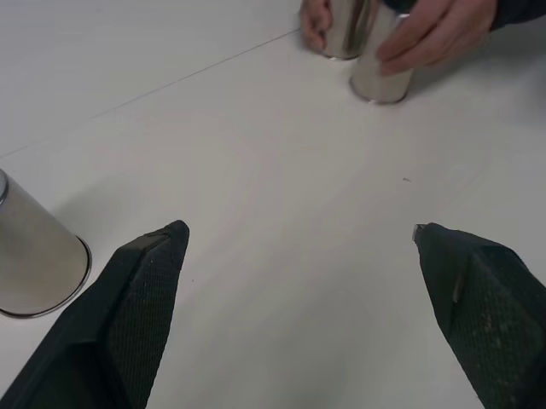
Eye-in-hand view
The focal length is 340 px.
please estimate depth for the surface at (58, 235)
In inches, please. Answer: It's 7.7 in away.
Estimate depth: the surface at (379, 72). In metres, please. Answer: Estimated at 0.300 m.
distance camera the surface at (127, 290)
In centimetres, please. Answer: It's about 6.4 cm away.
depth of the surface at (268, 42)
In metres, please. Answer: Depth: 0.377 m.
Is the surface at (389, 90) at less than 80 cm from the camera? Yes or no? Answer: yes
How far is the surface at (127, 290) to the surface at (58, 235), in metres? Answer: Around 0.164 m, point to point.
